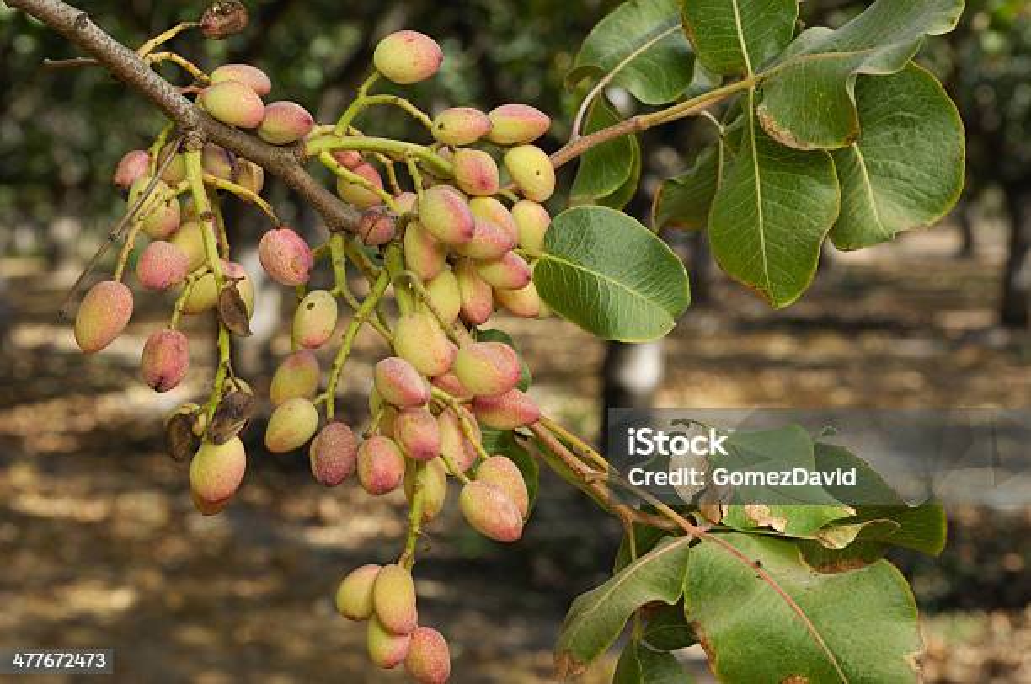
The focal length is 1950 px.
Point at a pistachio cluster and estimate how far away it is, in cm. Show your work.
Location: (400, 248)
Edge pixels: (253, 66), (445, 678)
Apparent span = √((445 − 253)² + (678 − 66)²) = 641 px
Actual span ≈ 19.7 cm
Distance = focal length × actual span ÷ apparent span = 1950 × 19.7 ÷ 641 = 59.9 cm
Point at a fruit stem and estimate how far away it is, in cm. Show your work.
Location: (349, 341)
Edge pixels: (325, 418), (383, 272)
Apparent span = √((383 − 325)² + (418 − 272)²) = 157 px
Actual span ≈ 4.6 cm
Distance = focal length × actual span ÷ apparent span = 1950 × 4.6 ÷ 157 = 57.1 cm
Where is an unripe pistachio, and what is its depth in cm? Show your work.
Location: (395, 600)
Edge pixels: (389, 565), (401, 632)
Apparent span = √((401 − 389)² + (632 − 565)²) = 68 px
Actual span ≈ 2.1 cm
Distance = focal length × actual span ÷ apparent span = 1950 × 2.1 ÷ 68 = 60.2 cm
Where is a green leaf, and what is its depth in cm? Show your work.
Location: (774, 216)
Edge pixels: (750, 98), (770, 304)
Apparent span = √((770 − 750)² + (304 − 98)²) = 207 px
Actual span ≈ 6.9 cm
Distance = focal length × actual span ÷ apparent span = 1950 × 6.9 ÷ 207 = 65.0 cm
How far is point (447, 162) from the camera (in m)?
0.609
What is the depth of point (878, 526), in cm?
62.0
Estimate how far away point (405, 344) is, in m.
0.580
